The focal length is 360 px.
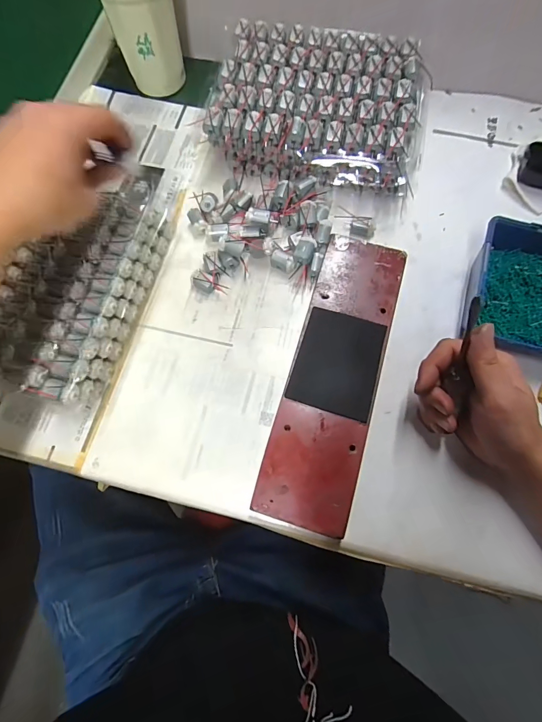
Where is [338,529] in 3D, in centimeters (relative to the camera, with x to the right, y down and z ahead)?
(5.7, 14.2, 30.3)

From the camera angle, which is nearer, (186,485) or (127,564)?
(186,485)

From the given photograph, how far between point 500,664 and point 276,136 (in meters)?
1.292

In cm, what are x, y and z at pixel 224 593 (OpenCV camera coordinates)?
(-5.6, 27.7, 42.6)

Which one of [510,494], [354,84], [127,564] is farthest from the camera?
[127,564]

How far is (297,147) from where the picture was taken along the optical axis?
1.288 feet

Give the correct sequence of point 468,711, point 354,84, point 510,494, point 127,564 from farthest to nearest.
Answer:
point 468,711 > point 127,564 > point 354,84 > point 510,494

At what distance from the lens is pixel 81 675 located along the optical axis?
42.2cm

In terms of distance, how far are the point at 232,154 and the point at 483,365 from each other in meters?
0.364

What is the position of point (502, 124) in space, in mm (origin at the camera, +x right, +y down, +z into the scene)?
(300, -306, 464)

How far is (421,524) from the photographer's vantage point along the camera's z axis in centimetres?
32.3

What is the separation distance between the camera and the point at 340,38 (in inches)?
16.85

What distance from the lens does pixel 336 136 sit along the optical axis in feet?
1.252

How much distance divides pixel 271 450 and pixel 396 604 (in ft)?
3.520

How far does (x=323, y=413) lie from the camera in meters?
0.330

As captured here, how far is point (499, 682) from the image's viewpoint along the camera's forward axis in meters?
0.920

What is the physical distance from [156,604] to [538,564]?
40.6cm

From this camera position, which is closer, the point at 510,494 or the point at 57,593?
the point at 510,494

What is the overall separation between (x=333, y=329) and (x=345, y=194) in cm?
19.3

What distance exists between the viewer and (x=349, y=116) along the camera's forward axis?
0.388m

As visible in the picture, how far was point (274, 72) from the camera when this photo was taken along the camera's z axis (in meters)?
0.412

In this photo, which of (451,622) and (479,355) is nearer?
(479,355)

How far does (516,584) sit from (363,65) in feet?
1.811
